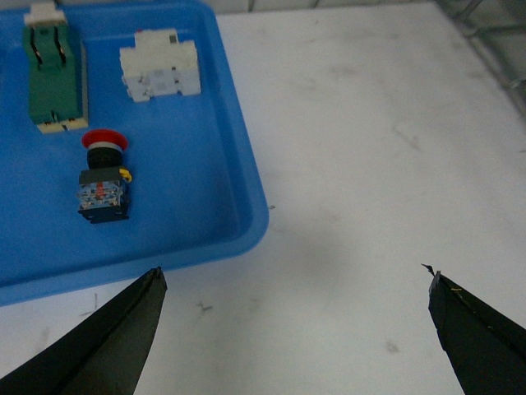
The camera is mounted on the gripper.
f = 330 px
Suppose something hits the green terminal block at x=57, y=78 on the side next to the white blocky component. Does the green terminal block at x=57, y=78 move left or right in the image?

left

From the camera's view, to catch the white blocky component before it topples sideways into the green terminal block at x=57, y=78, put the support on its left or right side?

left

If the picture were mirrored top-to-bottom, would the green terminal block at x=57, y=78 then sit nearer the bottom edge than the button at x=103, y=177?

yes

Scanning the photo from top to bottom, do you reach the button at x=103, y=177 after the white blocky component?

yes

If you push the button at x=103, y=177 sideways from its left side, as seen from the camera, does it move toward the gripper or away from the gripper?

toward the gripper

